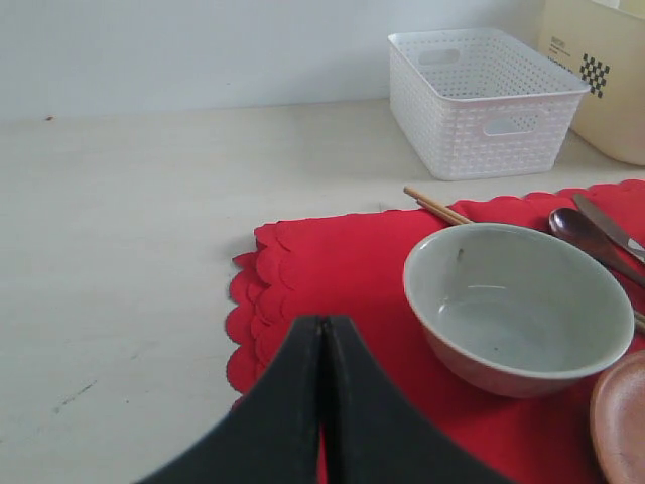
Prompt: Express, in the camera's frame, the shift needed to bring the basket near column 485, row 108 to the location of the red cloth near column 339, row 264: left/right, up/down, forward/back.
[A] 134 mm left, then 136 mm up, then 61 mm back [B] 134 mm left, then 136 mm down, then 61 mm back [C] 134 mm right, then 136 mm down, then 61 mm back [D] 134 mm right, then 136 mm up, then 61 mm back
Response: [B]

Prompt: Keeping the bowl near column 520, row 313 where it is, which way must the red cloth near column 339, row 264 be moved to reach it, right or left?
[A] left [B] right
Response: [B]

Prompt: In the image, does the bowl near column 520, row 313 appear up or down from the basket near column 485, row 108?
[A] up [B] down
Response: [B]

